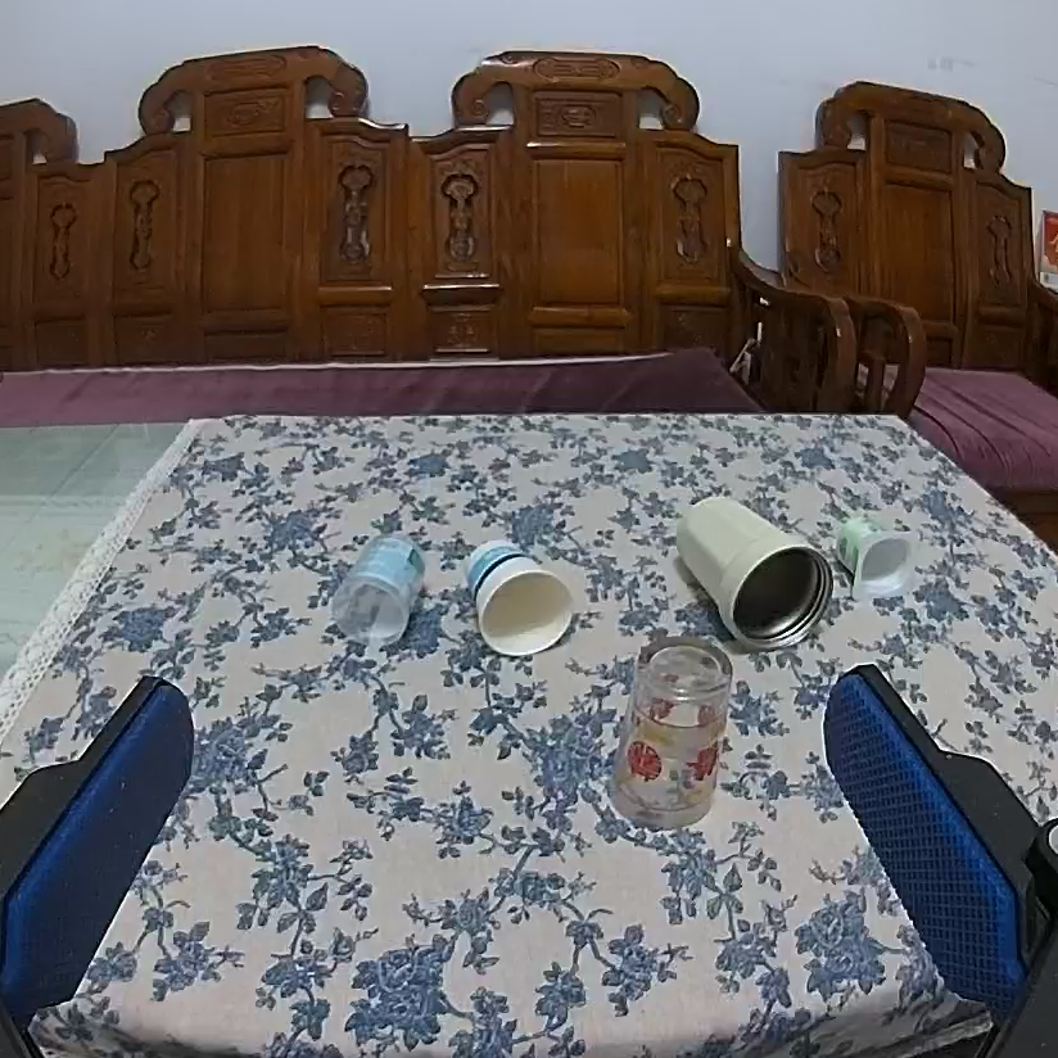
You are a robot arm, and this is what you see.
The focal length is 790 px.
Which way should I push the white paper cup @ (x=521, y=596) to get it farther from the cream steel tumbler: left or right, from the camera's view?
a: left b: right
a
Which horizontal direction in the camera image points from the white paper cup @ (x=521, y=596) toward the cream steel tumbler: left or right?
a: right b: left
a
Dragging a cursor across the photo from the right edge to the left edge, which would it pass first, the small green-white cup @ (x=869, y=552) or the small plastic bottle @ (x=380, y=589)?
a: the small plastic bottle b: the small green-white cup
b
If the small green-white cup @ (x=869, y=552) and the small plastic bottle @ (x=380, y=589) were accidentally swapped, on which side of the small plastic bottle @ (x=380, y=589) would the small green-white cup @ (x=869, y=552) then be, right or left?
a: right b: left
b
